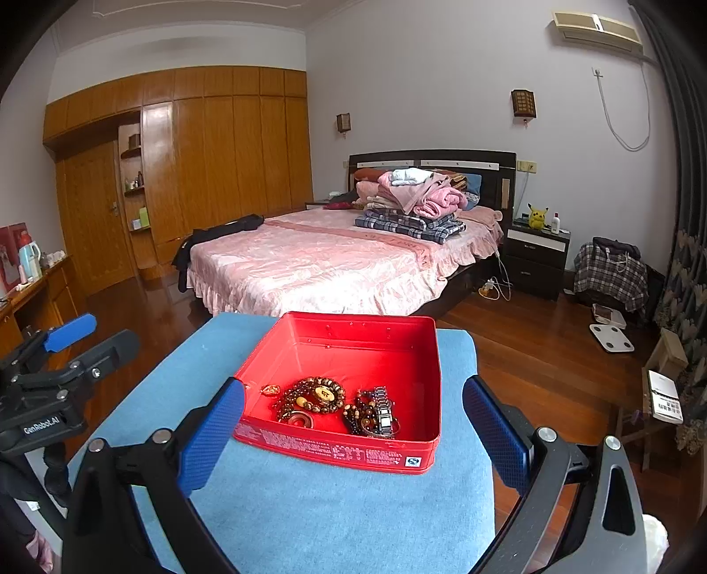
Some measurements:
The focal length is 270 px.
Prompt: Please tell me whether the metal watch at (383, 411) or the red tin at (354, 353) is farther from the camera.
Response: red tin

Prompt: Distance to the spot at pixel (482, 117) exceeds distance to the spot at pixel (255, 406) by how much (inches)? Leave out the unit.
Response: 55.8

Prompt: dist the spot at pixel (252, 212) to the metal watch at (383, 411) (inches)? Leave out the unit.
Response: 134.9

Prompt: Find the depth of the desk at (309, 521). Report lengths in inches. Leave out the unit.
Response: 7.9

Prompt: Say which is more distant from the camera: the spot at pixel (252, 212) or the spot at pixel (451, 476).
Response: spot at pixel (252, 212)

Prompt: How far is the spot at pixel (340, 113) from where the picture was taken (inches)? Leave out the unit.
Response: 111.8

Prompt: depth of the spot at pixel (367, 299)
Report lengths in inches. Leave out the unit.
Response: 39.9

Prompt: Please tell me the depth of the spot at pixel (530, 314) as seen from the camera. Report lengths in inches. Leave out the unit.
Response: 58.2

